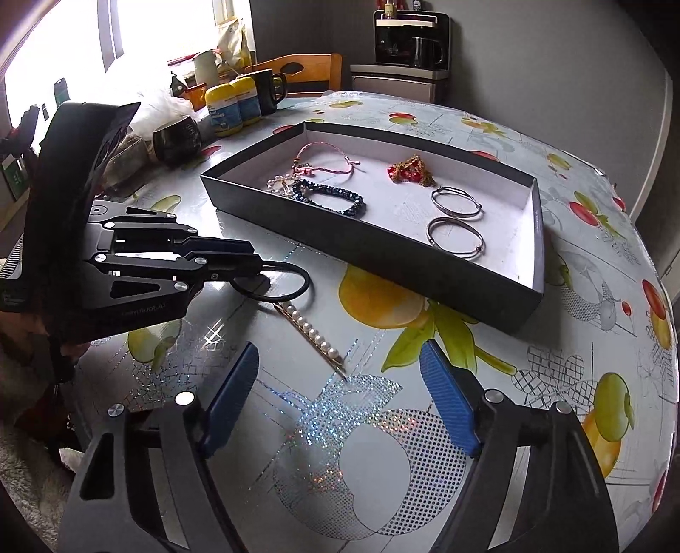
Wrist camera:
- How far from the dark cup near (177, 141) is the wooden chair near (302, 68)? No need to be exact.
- My estimate is 61 cm.
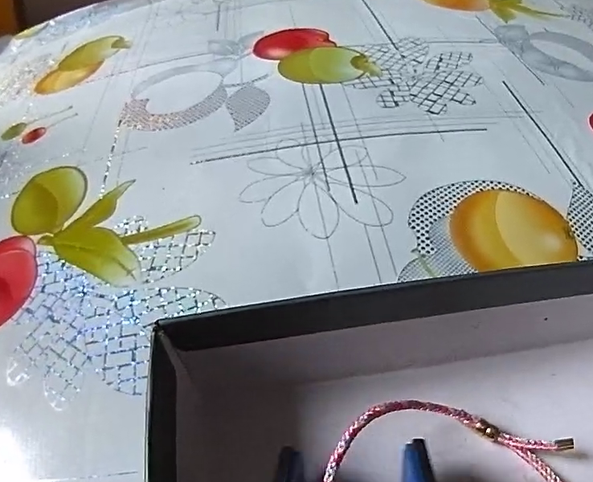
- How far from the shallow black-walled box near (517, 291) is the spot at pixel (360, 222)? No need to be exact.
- My estimate is 8 cm.
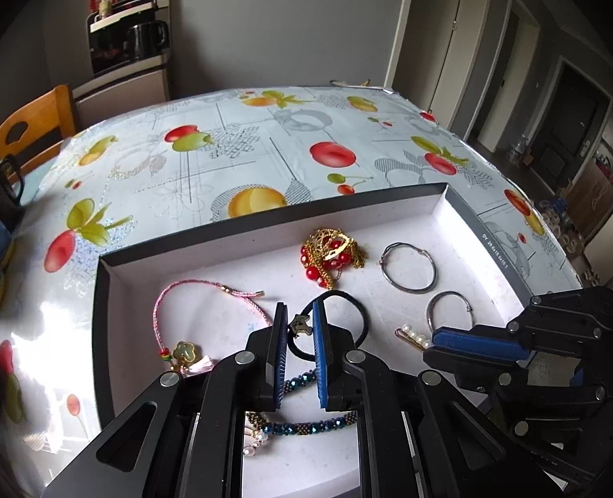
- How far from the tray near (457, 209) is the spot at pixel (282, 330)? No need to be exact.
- My estimate is 20 cm.
